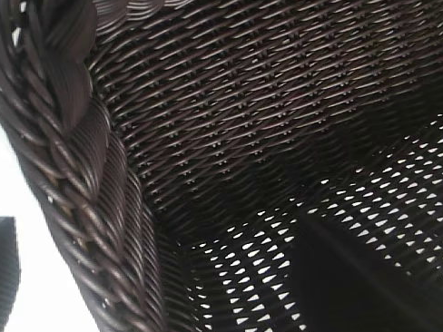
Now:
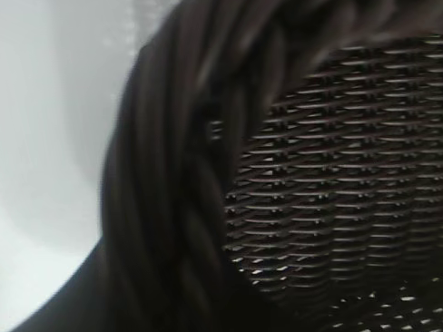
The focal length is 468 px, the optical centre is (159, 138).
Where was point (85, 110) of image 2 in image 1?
hidden
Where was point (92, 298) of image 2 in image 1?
on the gripper
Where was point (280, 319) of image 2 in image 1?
on the gripper
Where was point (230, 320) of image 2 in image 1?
on the gripper
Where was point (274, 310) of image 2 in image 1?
on the gripper
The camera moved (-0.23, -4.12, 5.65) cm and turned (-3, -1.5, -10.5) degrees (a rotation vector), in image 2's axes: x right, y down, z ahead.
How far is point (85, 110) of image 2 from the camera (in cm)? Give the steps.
Match in image 1: hidden, so can't triangulate
Estimated depth: about 18.8 cm
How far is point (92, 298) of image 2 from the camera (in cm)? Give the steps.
Match in image 1: it moves with the camera, so can't triangulate
Estimated depth: about 7.8 cm
